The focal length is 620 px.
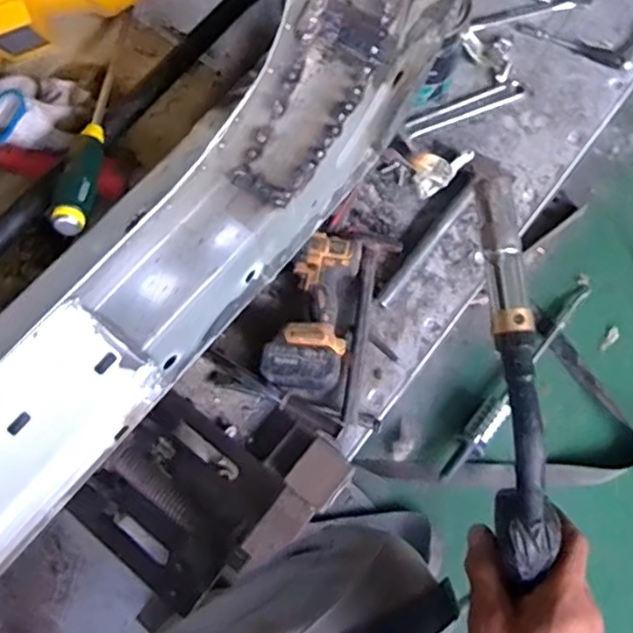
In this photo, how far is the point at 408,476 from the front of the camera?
1419 millimetres

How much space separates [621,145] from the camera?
5.606ft

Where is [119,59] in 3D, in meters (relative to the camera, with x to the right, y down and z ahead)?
(-0.216, -0.282, 0.679)

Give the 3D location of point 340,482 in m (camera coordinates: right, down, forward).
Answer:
(0.034, 0.234, 0.872)

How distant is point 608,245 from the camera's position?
1.620 metres

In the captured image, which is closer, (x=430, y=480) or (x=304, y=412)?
(x=304, y=412)

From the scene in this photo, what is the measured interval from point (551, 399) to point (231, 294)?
1149 millimetres

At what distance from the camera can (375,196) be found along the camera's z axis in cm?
106.9

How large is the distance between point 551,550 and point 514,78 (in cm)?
98.4

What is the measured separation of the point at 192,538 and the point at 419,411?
3.075 ft

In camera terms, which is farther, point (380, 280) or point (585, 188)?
point (585, 188)

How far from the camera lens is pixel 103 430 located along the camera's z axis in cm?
51.6

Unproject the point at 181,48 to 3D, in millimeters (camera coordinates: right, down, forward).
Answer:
(-141, -282, 651)

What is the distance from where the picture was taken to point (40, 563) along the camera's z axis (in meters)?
0.830

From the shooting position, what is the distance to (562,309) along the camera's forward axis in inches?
61.36

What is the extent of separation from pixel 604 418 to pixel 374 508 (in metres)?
0.579

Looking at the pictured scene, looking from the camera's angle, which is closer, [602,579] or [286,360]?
[286,360]

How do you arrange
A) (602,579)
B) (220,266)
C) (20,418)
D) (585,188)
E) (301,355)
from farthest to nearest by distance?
(585,188), (602,579), (301,355), (220,266), (20,418)

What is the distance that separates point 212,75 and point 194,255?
0.281 m

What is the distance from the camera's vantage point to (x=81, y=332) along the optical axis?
506 millimetres

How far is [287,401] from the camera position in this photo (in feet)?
3.038

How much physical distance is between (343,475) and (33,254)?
0.494 m

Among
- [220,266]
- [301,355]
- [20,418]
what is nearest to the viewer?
[20,418]
